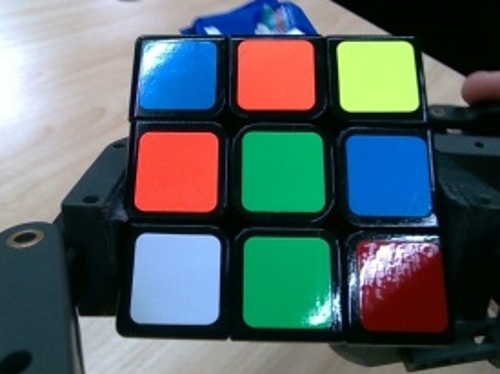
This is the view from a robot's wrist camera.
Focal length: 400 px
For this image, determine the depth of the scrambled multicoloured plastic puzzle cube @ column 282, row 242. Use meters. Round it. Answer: 0.08 meters
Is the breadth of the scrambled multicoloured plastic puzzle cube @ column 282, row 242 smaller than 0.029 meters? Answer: no
